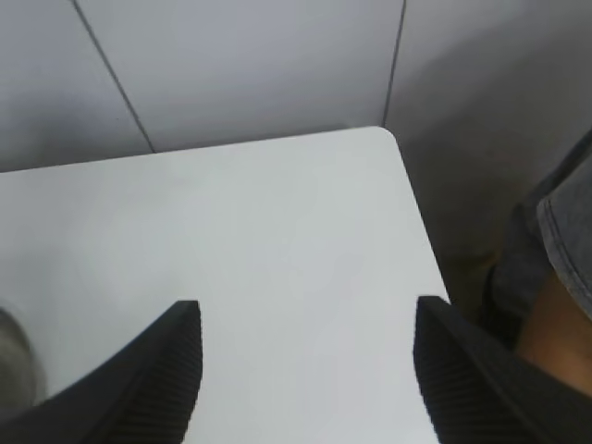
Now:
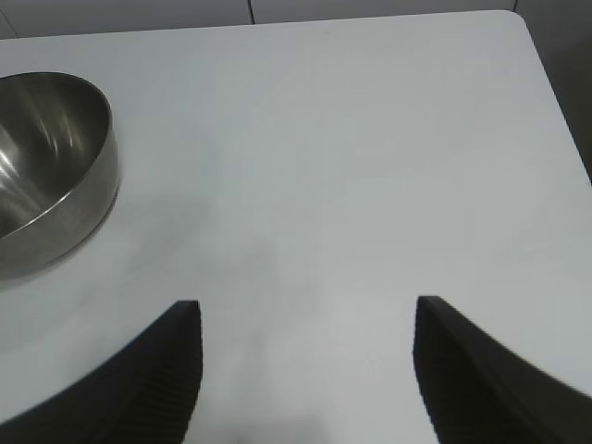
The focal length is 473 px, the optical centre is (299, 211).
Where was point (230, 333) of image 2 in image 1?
out of view
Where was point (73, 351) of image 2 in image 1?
out of view
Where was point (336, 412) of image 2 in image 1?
out of view
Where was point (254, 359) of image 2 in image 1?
out of view
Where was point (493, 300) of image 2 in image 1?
out of view
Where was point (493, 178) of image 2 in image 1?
[363, 336]
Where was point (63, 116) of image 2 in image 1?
out of view
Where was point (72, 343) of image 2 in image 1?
out of view
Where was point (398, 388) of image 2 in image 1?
out of view
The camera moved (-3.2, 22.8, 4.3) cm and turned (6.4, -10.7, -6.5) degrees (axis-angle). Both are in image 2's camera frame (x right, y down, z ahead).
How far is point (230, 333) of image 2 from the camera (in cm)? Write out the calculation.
Match in image 1: out of view, so can't triangulate
Depth by eye ≈ 33.8 cm
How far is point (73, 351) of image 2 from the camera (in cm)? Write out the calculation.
Match in image 1: out of view, so can't triangulate
Depth by eye ≈ 33.8 cm
